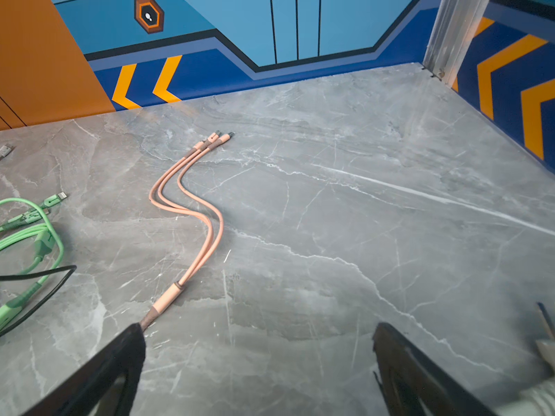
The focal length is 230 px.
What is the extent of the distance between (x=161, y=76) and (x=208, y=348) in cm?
42.5

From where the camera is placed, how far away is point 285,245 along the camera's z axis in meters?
0.196

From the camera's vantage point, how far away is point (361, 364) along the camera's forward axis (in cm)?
14.4

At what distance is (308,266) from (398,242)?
72mm

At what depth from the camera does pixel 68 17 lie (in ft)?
1.069

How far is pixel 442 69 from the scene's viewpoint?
401 mm

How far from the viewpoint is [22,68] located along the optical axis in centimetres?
36.6

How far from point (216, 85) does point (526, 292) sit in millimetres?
453

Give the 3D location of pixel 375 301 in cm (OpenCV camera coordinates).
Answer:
(6.5, 5.8, 16.5)

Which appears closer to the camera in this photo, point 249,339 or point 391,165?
point 249,339

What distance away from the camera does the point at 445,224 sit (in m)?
0.196

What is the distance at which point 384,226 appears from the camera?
20.0cm

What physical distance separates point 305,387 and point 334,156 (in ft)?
0.645

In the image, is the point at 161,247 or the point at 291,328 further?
the point at 161,247

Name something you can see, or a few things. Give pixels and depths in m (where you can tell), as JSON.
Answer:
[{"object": "ribbed collar", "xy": [553, 394]}, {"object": "pink cable", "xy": [200, 216]}, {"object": "desk", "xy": [330, 216], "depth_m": 0.211}]

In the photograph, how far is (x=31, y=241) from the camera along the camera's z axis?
22.1 centimetres

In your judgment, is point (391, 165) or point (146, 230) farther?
point (391, 165)

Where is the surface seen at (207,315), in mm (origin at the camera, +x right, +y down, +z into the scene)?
(-51, 72, 166)
